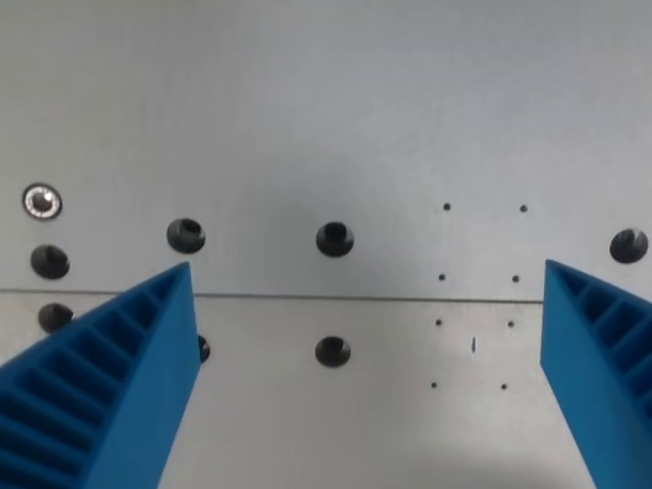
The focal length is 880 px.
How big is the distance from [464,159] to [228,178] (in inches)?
4.29

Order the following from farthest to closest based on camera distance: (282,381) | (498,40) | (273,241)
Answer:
1. (282,381)
2. (273,241)
3. (498,40)

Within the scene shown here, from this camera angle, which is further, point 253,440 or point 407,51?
point 253,440

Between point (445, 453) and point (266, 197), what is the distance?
16.9 centimetres

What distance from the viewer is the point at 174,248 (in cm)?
42.5

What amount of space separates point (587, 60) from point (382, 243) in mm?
123

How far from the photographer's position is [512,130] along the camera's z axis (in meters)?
0.396

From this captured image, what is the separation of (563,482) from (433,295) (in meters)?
0.135

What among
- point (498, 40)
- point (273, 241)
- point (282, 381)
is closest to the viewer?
point (498, 40)

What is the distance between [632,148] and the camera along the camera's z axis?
1.303 ft

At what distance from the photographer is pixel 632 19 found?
0.375 m

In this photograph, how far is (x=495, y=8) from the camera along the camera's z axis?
1.233 ft

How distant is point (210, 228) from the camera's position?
42.0 cm

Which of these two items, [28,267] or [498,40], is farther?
[28,267]

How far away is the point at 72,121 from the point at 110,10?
2.07 inches

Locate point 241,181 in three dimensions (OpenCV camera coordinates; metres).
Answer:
(-0.039, -0.029, 0.410)

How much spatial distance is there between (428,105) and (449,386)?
5.77 inches

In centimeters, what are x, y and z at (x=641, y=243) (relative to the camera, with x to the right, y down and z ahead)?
(15.0, -0.1, 41.5)

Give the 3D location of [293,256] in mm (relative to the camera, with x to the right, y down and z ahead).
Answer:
(-15, 6, 424)

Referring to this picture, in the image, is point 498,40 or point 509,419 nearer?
point 498,40

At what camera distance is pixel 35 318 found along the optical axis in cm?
44.1

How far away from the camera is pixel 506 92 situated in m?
0.389

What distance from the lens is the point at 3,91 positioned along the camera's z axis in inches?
15.66
